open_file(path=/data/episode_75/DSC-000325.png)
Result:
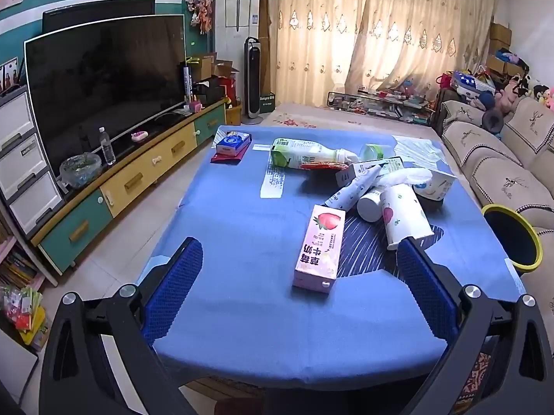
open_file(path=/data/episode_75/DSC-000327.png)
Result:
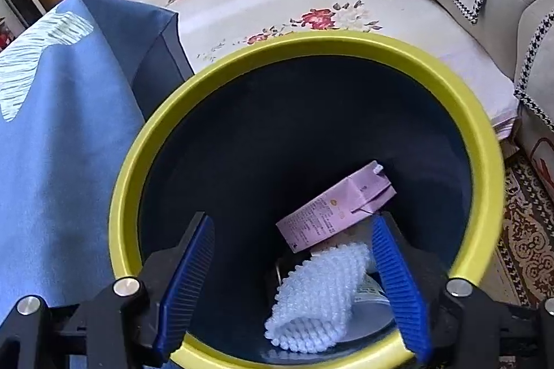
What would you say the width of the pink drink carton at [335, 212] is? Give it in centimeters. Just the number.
3.8
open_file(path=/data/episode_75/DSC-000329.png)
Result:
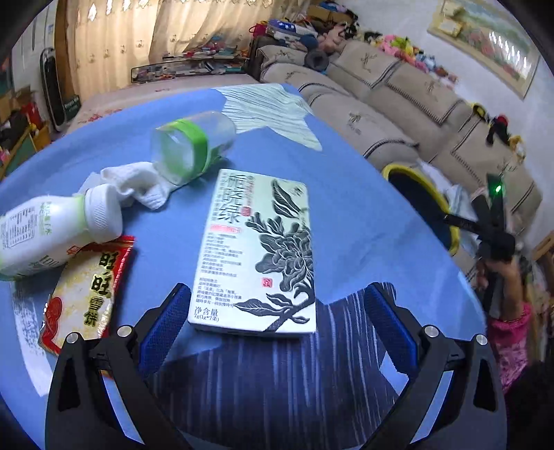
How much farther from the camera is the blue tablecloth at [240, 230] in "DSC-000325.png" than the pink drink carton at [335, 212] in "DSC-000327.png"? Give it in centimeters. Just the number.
5.0
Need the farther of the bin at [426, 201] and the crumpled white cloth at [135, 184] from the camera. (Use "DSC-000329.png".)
bin
